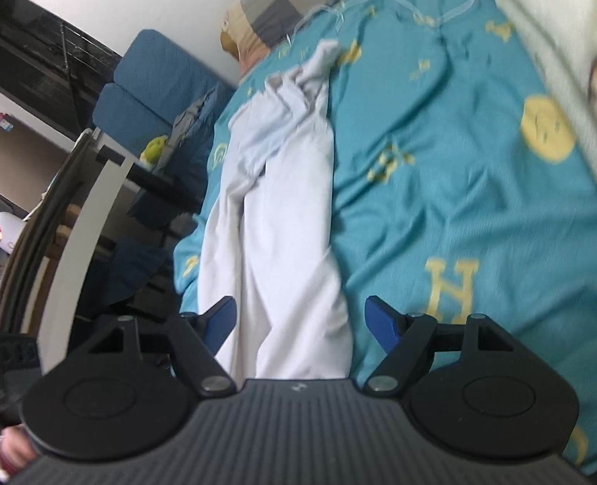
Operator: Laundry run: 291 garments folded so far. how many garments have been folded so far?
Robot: 291 garments have been folded so far.
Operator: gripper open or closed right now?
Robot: Open, fingers apart
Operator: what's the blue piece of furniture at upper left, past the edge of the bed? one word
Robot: Chair
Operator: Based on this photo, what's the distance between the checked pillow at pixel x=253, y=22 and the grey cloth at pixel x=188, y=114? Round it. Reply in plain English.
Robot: The distance of the checked pillow at pixel x=253, y=22 from the grey cloth at pixel x=188, y=114 is about 0.47 metres.
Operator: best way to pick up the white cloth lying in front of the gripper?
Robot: Pinch a raised fold and lift slowly so the bedding underneath doesn't come up with it.
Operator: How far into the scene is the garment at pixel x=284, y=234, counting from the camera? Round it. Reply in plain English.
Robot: The range from the camera to the garment at pixel x=284, y=234 is 0.28 metres.
